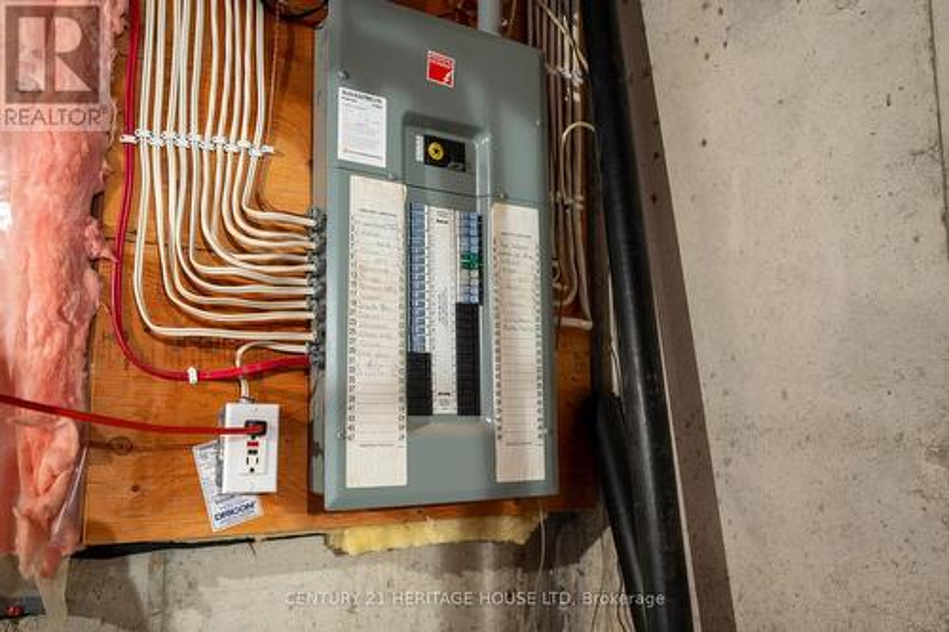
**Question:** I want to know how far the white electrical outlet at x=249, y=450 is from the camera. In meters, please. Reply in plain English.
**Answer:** The depth of the white electrical outlet at x=249, y=450 is 1.34m.

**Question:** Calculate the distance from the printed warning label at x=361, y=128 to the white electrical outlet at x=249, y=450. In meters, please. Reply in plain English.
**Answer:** From the printed warning label at x=361, y=128 to the white electrical outlet at x=249, y=450 it is 0.45m.

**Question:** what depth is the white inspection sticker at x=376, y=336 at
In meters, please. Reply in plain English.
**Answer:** Looking through the camera, the white inspection sticker at x=376, y=336 is about 1.35m away.

